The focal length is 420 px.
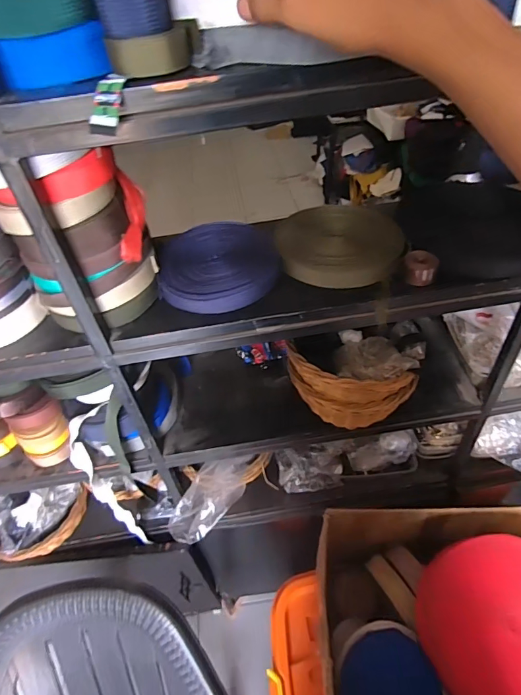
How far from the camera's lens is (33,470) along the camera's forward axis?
2.286 ft

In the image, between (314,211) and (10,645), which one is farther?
(10,645)

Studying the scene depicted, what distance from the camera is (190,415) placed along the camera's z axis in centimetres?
73.6

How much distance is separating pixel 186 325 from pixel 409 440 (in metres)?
0.550

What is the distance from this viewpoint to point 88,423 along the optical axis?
0.633 m

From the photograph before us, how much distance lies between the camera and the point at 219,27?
323mm

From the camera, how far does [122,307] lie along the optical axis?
51.3cm

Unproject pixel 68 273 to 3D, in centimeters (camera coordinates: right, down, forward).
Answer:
(-19.8, -7.8, 42.3)

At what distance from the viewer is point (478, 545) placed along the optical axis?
0.717m

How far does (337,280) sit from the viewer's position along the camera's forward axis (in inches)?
20.99

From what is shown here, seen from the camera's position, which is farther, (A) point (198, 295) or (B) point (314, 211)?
(B) point (314, 211)

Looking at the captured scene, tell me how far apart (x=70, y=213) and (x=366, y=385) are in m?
0.425

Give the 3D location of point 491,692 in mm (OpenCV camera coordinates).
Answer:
(329, 488, 630)

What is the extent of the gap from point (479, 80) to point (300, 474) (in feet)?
2.540

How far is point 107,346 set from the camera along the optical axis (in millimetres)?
506

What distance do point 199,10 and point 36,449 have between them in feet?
2.152

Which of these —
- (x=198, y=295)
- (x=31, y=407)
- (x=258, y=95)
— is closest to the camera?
(x=258, y=95)

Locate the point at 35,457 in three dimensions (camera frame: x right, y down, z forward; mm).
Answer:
(-370, 179, 697)

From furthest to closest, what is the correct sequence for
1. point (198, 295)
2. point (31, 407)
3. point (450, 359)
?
point (450, 359), point (31, 407), point (198, 295)

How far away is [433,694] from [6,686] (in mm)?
739

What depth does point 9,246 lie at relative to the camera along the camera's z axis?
46.3cm

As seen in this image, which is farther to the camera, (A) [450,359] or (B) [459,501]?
(B) [459,501]

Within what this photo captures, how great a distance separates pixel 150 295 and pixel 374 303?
0.281 meters
